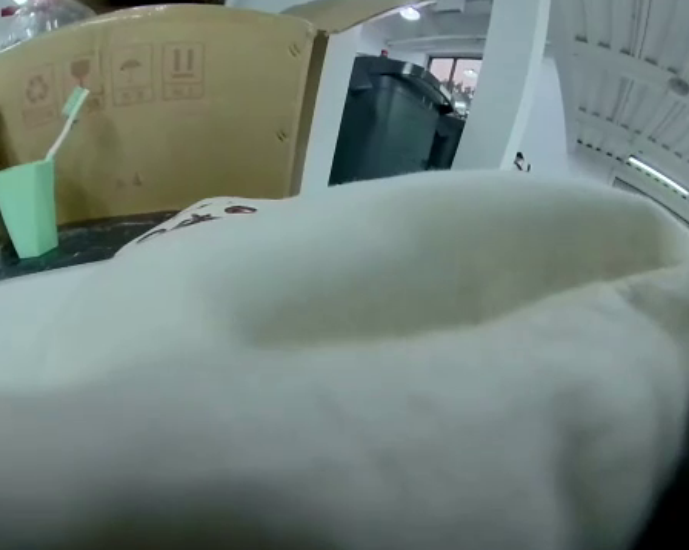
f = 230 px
Comparing the point at (x=386, y=154) and the point at (x=272, y=197), the more distant object is the point at (x=386, y=154).
The distance between the camera and the point at (x=139, y=212) comes out to 26 cm.
The distance from the camera to the point at (x=156, y=102) is 18 cm.
The image puts the point at (x=285, y=174) at a depth of 36 cm.
The distance from the camera to the point at (x=380, y=77) is 65 cm.
